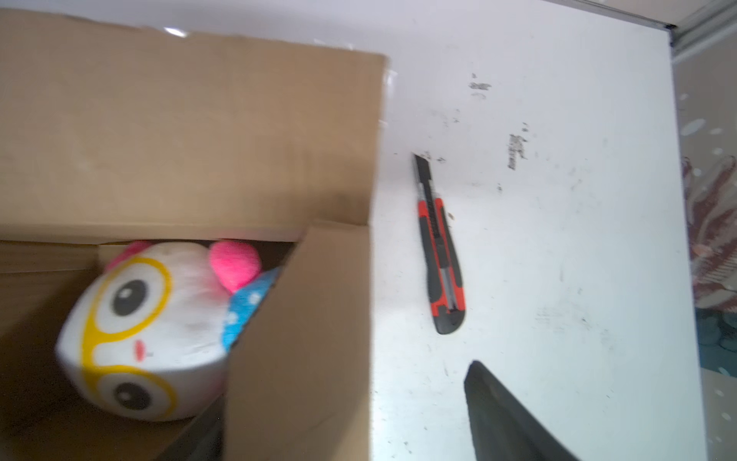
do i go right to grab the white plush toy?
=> nope
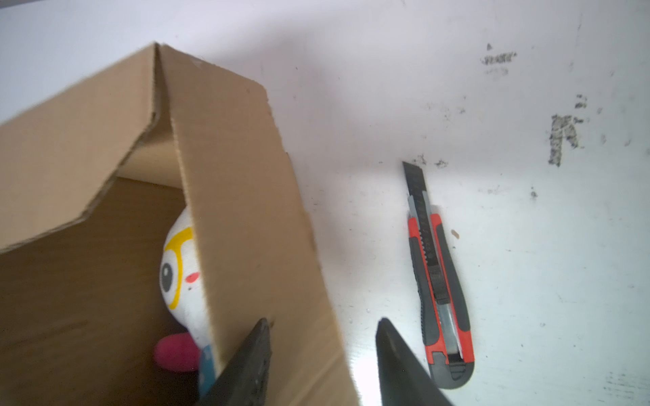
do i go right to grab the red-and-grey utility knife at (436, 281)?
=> yep
